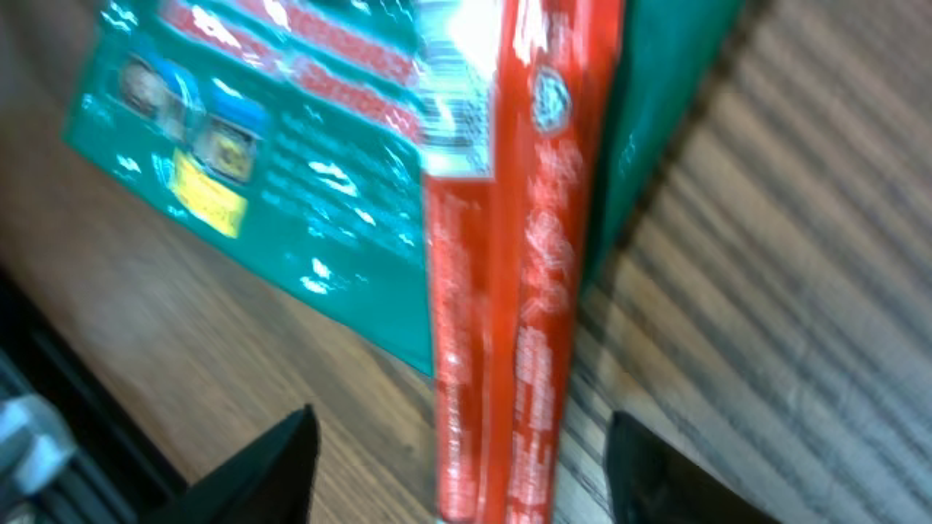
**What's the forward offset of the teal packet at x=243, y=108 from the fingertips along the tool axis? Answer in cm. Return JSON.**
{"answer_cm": 4.0}

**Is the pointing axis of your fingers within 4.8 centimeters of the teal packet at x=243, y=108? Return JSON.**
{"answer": false}

